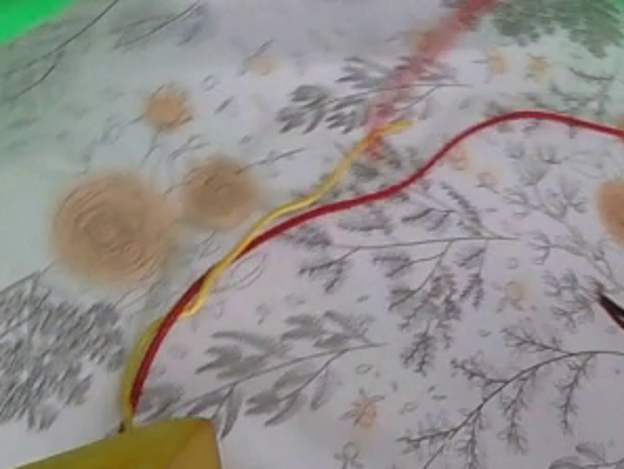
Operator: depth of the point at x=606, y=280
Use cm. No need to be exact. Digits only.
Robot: 39
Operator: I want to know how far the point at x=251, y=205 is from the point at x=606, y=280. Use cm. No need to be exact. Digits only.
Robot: 18
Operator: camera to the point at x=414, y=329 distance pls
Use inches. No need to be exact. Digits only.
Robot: 13
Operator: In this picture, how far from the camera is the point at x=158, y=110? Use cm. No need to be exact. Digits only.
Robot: 32
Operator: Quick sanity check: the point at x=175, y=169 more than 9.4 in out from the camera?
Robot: Yes
